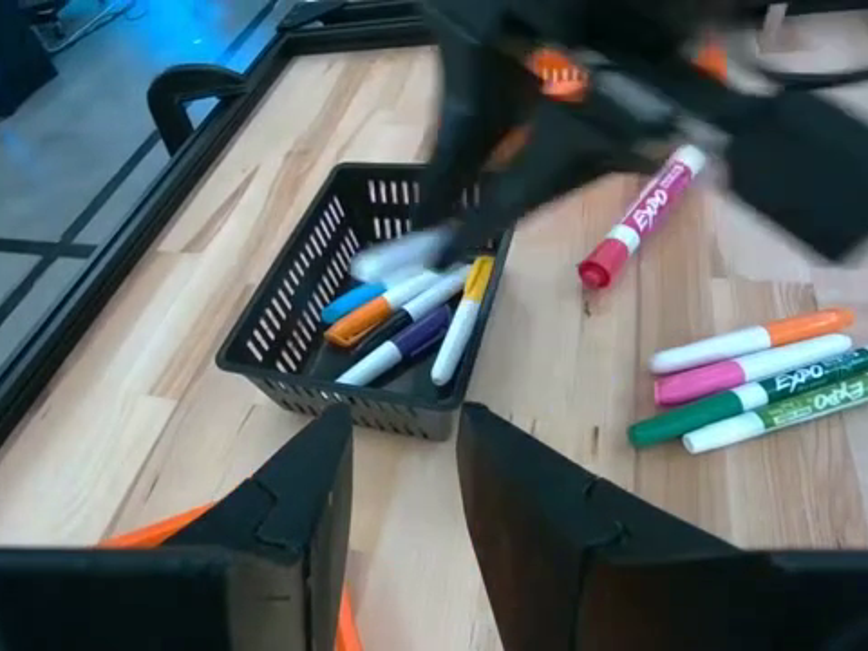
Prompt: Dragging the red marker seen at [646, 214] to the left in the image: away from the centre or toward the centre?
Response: toward the centre

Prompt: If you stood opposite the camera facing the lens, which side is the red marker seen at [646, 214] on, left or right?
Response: left

